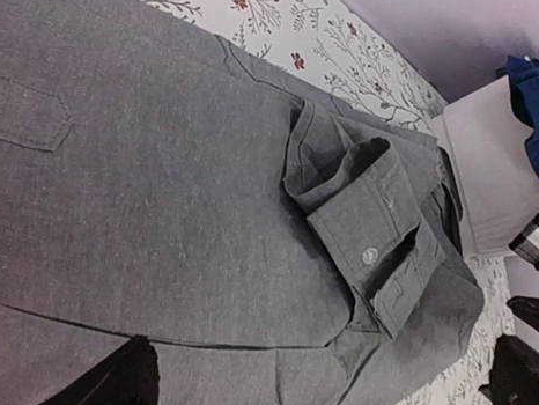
For the fingertips to be even with the grey cloth near (160, 188), the arm must advance 83 millimeters.
The tool-frame vertical offset from the gripper line to the grey cloth near (160, 188) comes out to 5 millimeters up.
Relative to my fingers, the grey cloth near (160, 188) is on my left.
